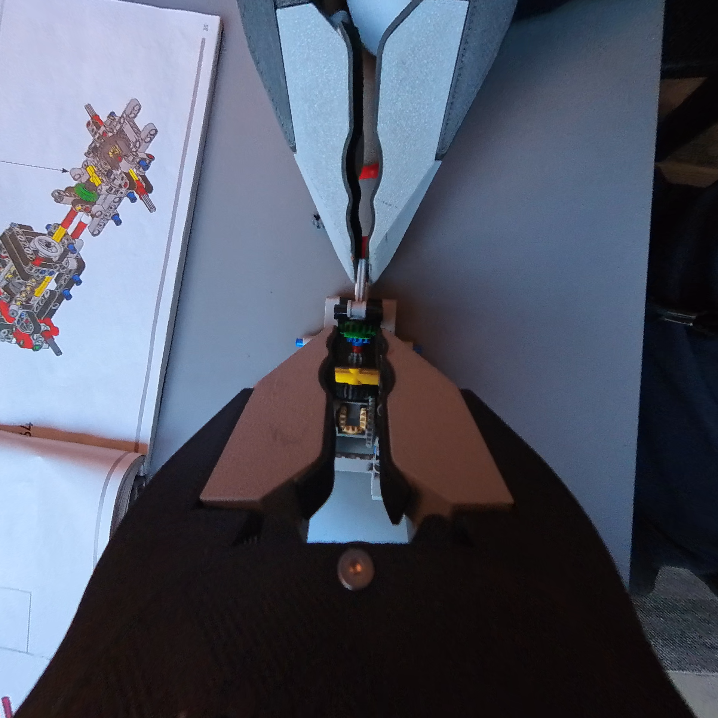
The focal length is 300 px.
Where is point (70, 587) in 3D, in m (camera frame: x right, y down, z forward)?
(-0.154, 0.122, 0.161)

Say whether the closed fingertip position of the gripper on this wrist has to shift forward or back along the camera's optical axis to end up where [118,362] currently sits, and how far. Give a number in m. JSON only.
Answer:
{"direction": "forward", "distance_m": 0.023}

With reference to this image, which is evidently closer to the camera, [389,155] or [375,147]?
[389,155]

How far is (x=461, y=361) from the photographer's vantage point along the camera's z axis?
18.2cm

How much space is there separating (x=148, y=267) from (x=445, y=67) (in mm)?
175

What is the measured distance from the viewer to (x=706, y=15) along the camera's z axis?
0.21 metres

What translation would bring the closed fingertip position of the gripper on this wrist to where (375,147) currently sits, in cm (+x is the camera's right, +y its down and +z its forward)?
(1.0, -11.1, 2.7)

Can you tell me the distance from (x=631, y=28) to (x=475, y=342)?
0.21 metres

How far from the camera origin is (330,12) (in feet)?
0.35

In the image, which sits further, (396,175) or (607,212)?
(607,212)

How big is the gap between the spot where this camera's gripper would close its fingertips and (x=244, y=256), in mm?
88

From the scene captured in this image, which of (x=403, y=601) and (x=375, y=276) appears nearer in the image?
(x=403, y=601)

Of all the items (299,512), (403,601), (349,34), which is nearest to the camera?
(403,601)

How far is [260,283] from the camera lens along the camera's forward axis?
18.1cm

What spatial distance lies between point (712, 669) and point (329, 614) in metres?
1.60

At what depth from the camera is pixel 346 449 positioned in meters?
0.17

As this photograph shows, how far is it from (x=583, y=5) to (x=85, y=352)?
364 mm

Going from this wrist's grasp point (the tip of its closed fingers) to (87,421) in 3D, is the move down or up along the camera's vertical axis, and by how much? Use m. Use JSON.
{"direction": "down", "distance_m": 0.051}

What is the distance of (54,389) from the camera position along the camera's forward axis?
174 mm

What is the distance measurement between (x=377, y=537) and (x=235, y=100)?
27.5 cm

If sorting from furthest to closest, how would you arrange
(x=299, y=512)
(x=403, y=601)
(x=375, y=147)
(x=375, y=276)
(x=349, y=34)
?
(x=375, y=147) → (x=375, y=276) → (x=349, y=34) → (x=299, y=512) → (x=403, y=601)

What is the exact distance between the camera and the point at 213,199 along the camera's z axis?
0.18 meters

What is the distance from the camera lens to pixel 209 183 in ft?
0.59

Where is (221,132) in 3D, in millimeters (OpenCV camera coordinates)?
(-83, -136, 181)

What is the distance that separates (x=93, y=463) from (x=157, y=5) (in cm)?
26.8

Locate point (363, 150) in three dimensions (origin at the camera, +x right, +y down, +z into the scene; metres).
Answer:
(0.002, -0.119, 0.171)

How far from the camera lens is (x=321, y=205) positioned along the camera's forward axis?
137 mm
